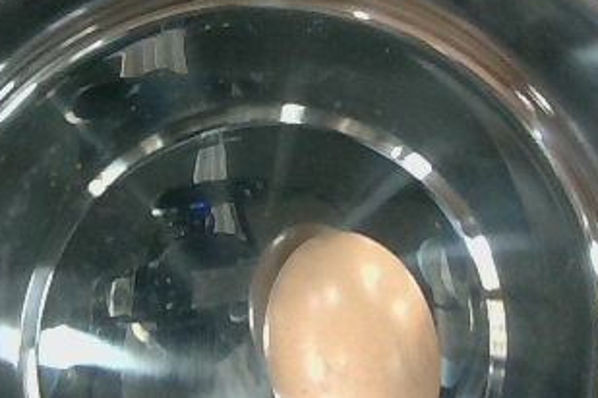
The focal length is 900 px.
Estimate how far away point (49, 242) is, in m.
0.237
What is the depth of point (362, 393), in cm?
23.0
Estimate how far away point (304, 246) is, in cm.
24.1
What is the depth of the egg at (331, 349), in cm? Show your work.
True size ≈ 4.6 cm
Endpoints: (264, 349), (438, 349)
Size in the image = 438 − 264 = 174 px
Depth = focal length × true size ÷ size in the image = 900 × 4.6 ÷ 174 = 23.8 cm
